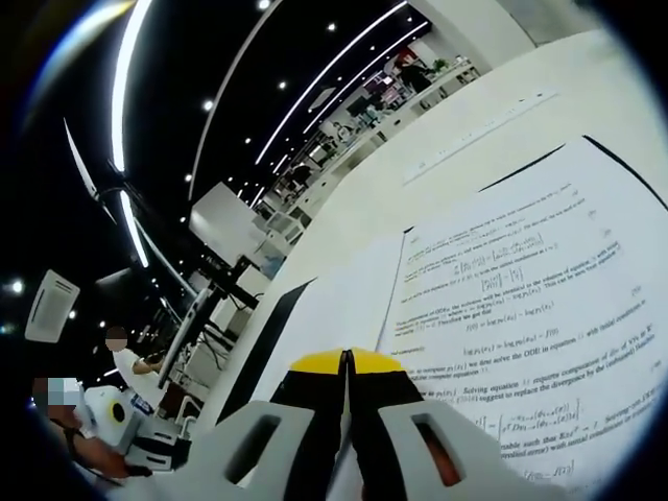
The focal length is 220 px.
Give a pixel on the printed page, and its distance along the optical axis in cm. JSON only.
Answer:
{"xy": [522, 302], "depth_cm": 7.2}

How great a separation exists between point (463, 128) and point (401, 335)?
0.34 meters

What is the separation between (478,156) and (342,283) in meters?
0.21

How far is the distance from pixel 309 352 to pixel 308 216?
309.4cm

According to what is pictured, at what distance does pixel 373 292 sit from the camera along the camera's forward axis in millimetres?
177

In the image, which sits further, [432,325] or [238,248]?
[238,248]

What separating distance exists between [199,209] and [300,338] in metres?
4.88

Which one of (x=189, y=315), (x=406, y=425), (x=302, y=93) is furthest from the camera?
(x=302, y=93)

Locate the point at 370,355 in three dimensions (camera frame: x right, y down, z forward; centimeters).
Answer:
(1.3, 4.8, 9.9)

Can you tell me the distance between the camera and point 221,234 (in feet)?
12.98

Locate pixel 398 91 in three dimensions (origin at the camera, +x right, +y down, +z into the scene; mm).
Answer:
(1206, -3538, 3679)

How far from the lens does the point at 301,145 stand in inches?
212.62

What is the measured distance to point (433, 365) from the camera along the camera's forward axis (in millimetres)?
90

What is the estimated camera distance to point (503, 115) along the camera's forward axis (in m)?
0.20

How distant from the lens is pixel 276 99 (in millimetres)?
3628

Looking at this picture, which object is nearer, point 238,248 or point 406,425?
point 406,425

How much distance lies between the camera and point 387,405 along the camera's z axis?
0.06 meters

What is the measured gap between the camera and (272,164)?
537.7cm
